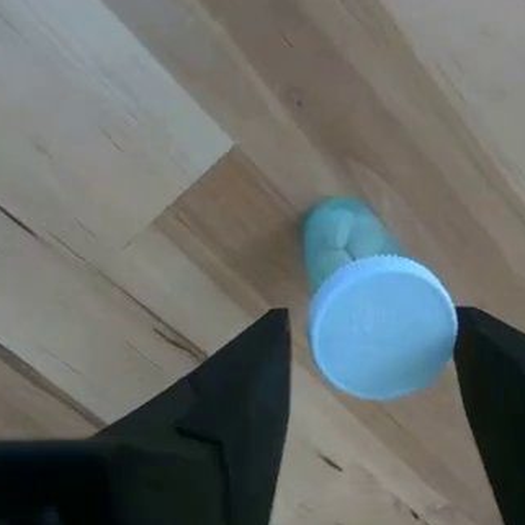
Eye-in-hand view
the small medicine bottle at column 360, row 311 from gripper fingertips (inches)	0.9
